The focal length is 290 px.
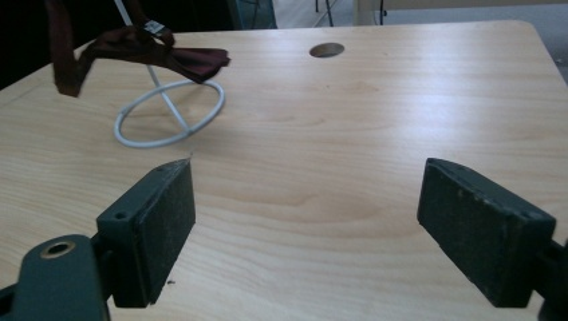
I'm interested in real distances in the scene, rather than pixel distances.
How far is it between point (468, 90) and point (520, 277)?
0.281 m

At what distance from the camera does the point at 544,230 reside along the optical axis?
0.204ft

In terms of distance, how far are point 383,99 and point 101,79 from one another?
43.9 cm

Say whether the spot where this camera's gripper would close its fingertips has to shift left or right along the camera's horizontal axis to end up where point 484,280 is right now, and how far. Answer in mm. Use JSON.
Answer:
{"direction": "right", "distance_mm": 41}

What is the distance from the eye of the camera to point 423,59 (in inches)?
13.75

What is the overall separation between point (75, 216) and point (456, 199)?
29.4 cm

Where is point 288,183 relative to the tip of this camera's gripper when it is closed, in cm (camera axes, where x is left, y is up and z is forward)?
(0.5, -1.3, 13.0)

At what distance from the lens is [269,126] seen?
30.4 centimetres

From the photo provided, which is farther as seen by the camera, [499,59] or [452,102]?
[499,59]

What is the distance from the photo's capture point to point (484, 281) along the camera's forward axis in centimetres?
7.1

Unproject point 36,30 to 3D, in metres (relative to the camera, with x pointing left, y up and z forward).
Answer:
(0.720, 0.381, 0.845)

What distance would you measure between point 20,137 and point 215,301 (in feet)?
1.229

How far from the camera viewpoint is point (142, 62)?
263mm

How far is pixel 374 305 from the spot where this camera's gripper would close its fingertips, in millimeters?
104

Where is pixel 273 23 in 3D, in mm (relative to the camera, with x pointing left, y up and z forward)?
(73, 1050, 2226)

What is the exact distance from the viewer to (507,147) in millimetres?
232

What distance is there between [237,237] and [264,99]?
0.182m

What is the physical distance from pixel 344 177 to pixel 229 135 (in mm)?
130

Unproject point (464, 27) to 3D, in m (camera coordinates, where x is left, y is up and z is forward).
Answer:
(-0.245, 0.180, 0.392)

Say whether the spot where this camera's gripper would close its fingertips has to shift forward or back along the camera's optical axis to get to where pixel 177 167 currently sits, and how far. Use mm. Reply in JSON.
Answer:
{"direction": "back", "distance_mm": 22}

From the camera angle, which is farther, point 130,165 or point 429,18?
point 429,18

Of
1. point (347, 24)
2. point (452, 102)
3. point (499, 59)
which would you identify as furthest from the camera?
point (347, 24)

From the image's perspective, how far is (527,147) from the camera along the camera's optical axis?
0.751ft

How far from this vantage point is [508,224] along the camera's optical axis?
6.4 centimetres

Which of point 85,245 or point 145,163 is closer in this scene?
point 85,245

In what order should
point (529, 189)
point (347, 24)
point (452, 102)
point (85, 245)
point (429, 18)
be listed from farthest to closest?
point (347, 24)
point (429, 18)
point (452, 102)
point (529, 189)
point (85, 245)

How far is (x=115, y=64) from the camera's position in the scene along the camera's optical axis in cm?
50.8
